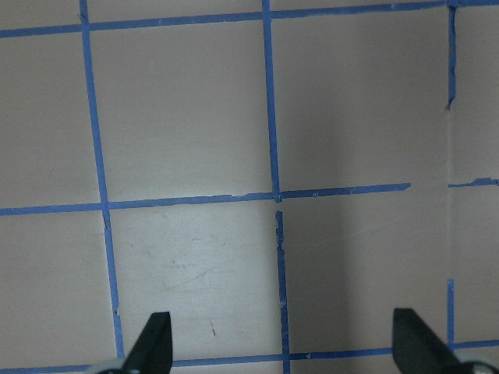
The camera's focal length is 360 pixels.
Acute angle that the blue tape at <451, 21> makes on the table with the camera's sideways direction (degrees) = 87
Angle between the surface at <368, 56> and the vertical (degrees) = 90
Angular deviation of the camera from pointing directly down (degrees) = 6
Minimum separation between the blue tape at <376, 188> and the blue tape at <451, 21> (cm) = 11.2
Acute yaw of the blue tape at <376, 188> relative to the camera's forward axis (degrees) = 83
